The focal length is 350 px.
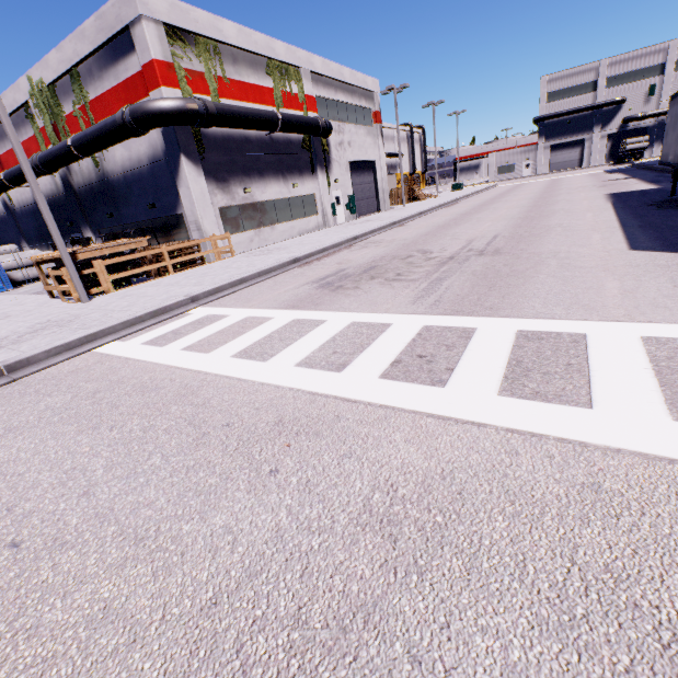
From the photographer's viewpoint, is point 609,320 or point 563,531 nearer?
point 563,531

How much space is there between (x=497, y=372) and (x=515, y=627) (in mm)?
2753

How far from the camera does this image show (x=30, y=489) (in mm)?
3554

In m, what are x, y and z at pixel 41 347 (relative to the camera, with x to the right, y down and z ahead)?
(-6.23, 0.18, 7.32)

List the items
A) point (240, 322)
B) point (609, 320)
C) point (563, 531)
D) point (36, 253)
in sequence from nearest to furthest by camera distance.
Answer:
point (563, 531) → point (609, 320) → point (240, 322) → point (36, 253)

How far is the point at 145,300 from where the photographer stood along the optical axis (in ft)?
34.3

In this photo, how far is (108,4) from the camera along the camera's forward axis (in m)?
14.6

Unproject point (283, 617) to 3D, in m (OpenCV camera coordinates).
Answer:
(-0.33, 1.64, 2.08)

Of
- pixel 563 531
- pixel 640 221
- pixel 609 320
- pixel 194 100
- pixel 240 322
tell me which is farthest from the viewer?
pixel 194 100

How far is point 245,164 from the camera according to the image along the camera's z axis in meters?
19.4

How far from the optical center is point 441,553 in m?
2.29

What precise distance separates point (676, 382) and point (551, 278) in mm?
4152

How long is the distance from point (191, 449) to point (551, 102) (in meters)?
78.3

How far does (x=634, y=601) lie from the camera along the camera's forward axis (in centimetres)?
189

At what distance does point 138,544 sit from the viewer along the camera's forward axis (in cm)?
272

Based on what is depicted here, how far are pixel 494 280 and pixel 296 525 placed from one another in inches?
267

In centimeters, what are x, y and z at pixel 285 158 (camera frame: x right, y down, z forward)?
(-340, -1145, 2211)

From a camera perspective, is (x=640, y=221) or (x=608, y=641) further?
(x=640, y=221)

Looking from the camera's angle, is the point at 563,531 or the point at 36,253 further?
the point at 36,253

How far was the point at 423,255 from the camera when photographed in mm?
11491

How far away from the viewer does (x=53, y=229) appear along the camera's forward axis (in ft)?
35.4

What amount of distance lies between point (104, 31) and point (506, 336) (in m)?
21.2

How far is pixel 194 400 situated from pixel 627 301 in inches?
263
